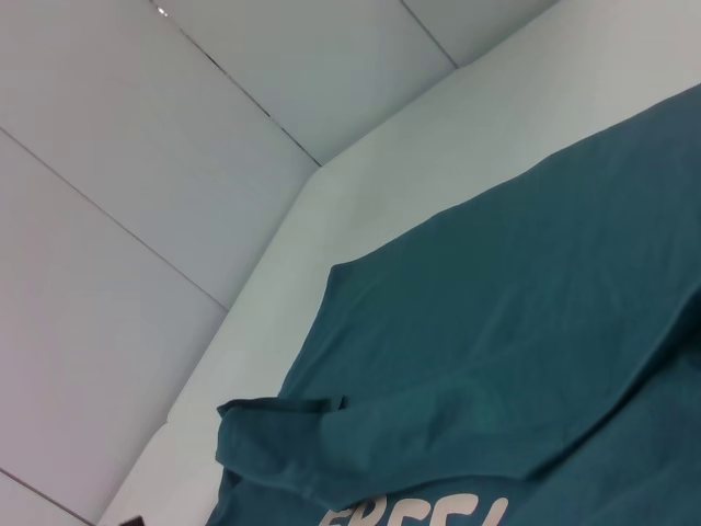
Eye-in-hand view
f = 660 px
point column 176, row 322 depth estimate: 42.1 in.
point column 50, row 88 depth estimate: 42.1 in.
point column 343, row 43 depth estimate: 45.0 in.
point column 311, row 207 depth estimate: 47.1 in.
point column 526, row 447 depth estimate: 15.7 in.
